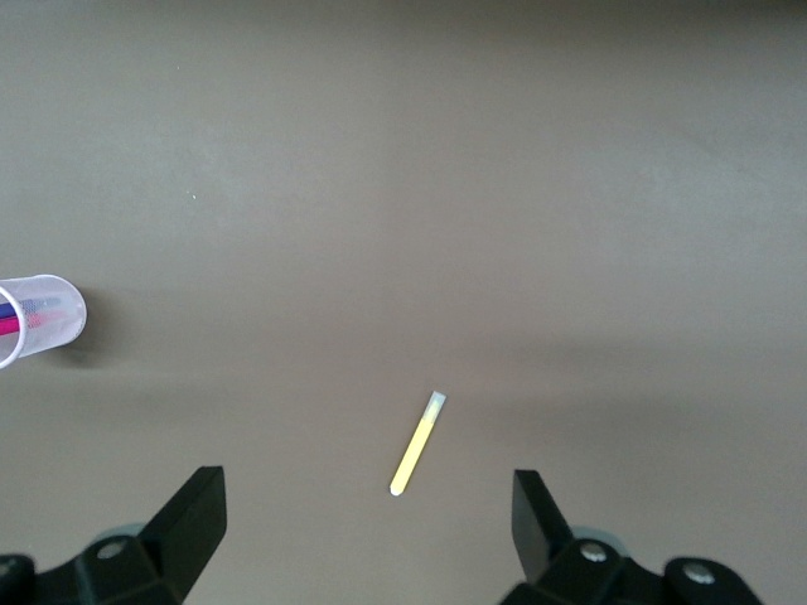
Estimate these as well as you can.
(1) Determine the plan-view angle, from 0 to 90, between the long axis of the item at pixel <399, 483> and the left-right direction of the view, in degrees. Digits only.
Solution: 66
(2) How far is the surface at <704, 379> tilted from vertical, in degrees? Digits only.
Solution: 90
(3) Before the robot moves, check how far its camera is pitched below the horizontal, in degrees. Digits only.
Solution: 84
